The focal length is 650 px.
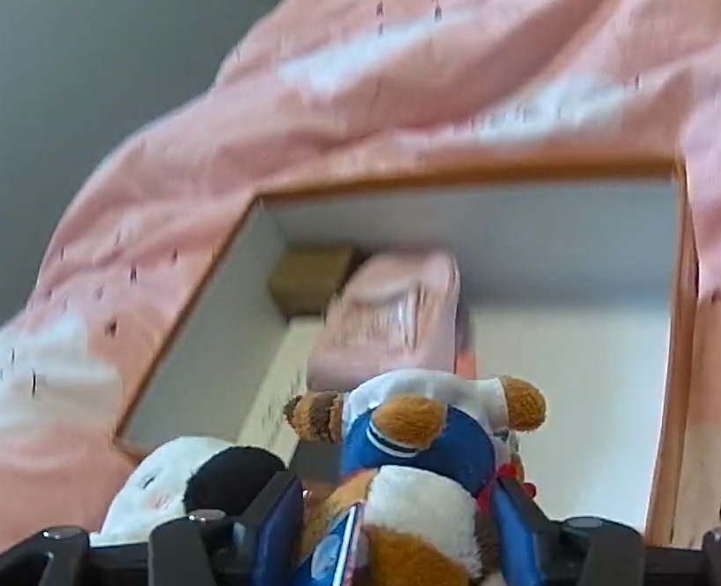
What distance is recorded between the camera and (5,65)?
135.6 cm

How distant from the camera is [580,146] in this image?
0.482 m

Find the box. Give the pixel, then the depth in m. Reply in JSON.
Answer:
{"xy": [674, 357], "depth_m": 0.255}

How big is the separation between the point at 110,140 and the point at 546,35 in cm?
138.1

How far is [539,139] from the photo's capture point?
0.498 m

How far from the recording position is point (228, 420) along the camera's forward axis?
446mm

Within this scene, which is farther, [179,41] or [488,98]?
[179,41]

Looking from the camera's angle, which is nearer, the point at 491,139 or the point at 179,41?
the point at 491,139

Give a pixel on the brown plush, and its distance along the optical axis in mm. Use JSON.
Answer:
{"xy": [418, 516], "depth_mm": 114}

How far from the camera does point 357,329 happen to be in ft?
1.360

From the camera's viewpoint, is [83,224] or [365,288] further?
[83,224]

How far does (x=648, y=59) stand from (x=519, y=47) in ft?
0.385

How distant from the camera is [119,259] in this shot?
0.602m

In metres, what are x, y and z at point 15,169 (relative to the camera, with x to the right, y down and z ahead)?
(-0.828, -0.305, 1.419)

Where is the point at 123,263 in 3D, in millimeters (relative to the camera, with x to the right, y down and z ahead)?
(-221, -29, 592)

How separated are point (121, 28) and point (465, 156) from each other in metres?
1.427

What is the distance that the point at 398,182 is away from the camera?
42.2cm

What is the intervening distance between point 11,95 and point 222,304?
129.0cm

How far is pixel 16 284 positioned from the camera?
1.452 metres
